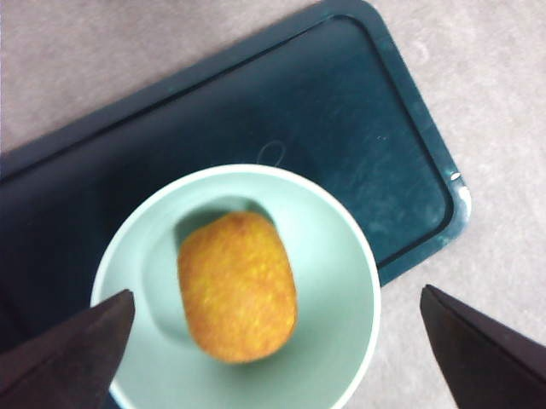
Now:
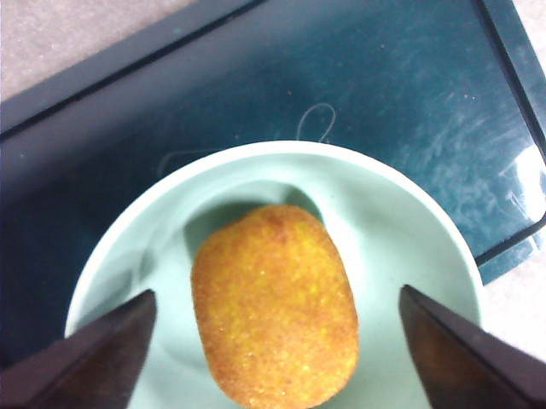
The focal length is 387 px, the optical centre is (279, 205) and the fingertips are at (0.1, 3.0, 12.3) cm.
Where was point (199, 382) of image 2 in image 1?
[180, 347]
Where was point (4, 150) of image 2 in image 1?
[39, 173]
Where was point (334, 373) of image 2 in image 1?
[278, 328]
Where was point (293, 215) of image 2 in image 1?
[251, 217]
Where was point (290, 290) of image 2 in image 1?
[246, 267]
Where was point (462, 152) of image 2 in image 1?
[378, 177]
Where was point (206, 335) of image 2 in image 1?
[187, 301]
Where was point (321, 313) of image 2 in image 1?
[268, 284]
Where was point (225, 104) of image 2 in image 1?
[204, 139]
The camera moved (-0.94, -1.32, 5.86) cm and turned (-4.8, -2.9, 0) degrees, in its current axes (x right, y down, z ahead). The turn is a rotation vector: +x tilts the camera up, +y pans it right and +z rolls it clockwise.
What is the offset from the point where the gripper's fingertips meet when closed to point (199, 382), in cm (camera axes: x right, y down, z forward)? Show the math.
Match in image 1: (180, 347)
Lens distortion: small
With the camera's turn undone = (180, 347) rotated by (4.8, 2.9, 0) degrees = (203, 310)
Disparity in y = 310 - 382 = -72 px
Pixels from centre = 310 - 205 = 105 px
Depth = (focal length × move down - pixels from centre × move ahead) / disparity = (387 × (-1.32) - 105 × 5.86) / (-72) = (-510.84 - 615.3) / (-72) = -1126.14 / (-72) = 15.6 cm
Right of the camera = (x - centre x) × depth / focal length = (199 - 279) × 15.6 / 387 = -3.2 cm
Down from the camera = (y - centre y) × depth / focal length = (382 - 205) × 15.6 / 387 = 7.1 cm
From the fingertips = (right, down, depth) - fingertips = (-3.2, 7.1, 15.6) - (0.1, 3.0, 12.3) = (-3.3, 4.1, 3.3) cm
Between the fingers? no
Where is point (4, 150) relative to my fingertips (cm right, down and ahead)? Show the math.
Match in image 1: (39, 173)
Lens distortion: small
With the camera's turn undone = (39, 173) rotated by (4.8, 2.9, 0) degrees = (63, 141)
Disparity in x = 63 - 4 = 59 px
Pixels from centre = 63 - 279 = -216 px
Depth = (focal length × move right - pixels from centre × move ahead) / disparity = (387 × (-0.94) - (-216) × 5.86) / 59 = (-363.78 - (-1265.76)) / 59 = 901.98 / 59 = 15.3 cm
Right of the camera = (x - centre x) × depth / focal length = (4 - 279) × 15.3 / 387 = -10.9 cm
Down from the camera = (y - centre y) × depth / focal length = (150 - 205) × 15.3 / 387 = -2.2 cm
From the fingertips = (right, down, depth) - fingertips = (-10.9, -2.2, 15.3) - (0.1, 3.0, 12.3) = (-11.0, -5.2, 3.0) cm
Between the fingers? no
